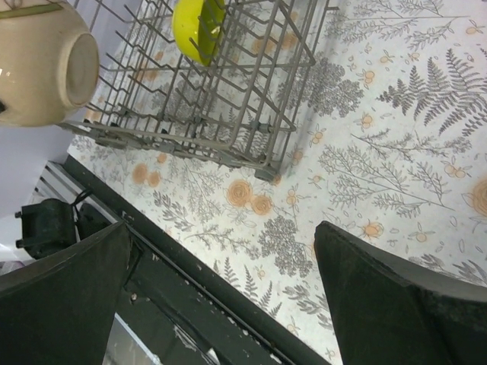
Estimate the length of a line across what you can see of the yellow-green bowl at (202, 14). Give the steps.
Actual size ≈ 6.8 cm
Edge pixels: (173, 33), (221, 33)
Apparent size = 221 - 173 = 48 px
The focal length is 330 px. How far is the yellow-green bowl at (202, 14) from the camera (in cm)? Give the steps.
Distance from the camera = focal length * actual size / apparent size = 330 * 6.8 / 48 = 46.8 cm
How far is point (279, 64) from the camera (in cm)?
48.7
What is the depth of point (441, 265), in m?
0.33
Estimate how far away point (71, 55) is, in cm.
23.2
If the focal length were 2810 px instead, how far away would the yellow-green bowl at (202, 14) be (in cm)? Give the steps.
Distance from the camera = focal length * actual size / apparent size = 2810 * 6.8 / 48 = 398.1 cm
